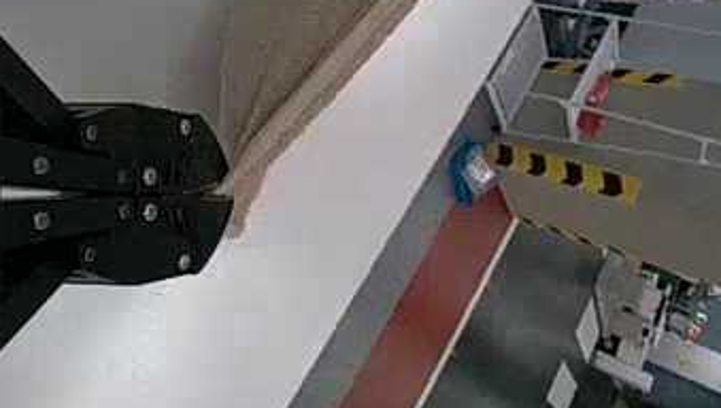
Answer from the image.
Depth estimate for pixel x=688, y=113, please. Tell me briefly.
I'd estimate 2.09 metres.
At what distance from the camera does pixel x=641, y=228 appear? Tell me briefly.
About 2.28 metres.
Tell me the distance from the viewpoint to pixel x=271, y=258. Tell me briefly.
0.52 metres or so.
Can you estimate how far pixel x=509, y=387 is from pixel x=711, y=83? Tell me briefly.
It's about 3.31 metres.
